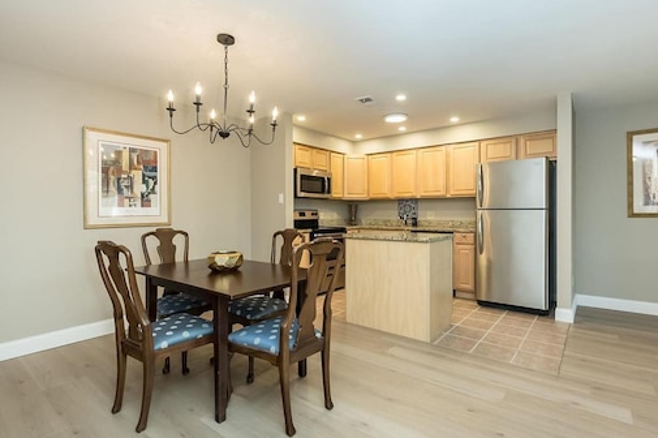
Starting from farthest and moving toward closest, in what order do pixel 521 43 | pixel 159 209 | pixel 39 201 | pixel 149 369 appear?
pixel 159 209 > pixel 39 201 > pixel 521 43 > pixel 149 369

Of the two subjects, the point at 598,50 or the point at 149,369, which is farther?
the point at 598,50

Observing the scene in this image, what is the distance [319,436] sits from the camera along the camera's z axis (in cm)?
194

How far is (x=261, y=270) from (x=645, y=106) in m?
4.63

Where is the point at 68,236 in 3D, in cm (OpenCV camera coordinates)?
(-234, 15, 329)

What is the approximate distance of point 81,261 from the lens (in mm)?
3379

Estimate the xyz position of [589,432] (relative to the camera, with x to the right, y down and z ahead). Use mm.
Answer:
(1392, 1135, 1937)

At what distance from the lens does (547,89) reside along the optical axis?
3.56 meters

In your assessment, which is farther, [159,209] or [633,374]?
[159,209]

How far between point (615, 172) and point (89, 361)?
5720 mm

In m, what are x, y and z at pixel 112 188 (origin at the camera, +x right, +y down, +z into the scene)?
(-2.11, -0.30, 3.55)

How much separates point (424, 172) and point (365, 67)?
2.69m

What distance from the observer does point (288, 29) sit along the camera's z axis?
7.89ft

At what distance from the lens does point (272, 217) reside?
4.62 metres

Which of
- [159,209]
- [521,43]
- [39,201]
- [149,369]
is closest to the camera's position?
[149,369]

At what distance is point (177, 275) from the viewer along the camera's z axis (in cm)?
245

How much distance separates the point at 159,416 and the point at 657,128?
17.9 feet

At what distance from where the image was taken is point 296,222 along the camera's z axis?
5008 millimetres

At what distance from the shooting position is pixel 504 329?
11.8 ft

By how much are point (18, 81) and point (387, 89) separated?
127 inches

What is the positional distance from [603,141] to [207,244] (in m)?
4.95

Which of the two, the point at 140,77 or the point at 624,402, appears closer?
the point at 624,402

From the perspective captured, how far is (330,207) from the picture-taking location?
20.1 feet
